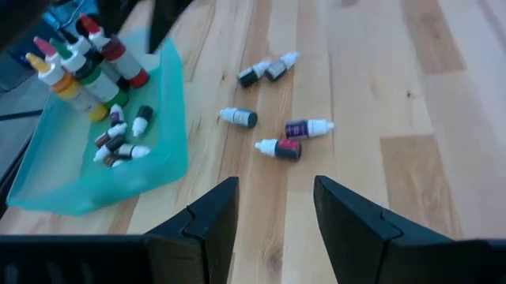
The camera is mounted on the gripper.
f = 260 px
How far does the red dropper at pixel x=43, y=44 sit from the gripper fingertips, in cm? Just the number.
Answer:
41.2
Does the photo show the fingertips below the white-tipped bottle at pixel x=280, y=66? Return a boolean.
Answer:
True
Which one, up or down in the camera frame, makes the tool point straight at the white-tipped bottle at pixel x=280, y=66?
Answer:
up
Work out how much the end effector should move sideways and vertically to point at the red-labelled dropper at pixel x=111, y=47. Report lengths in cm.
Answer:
left by 21.6, up by 6.2
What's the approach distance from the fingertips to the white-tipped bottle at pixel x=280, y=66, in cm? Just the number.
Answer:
23.8
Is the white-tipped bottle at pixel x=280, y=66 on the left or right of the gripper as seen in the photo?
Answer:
right
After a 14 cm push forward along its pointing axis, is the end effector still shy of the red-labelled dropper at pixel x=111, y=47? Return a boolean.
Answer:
True
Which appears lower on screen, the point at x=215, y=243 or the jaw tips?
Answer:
The point at x=215, y=243
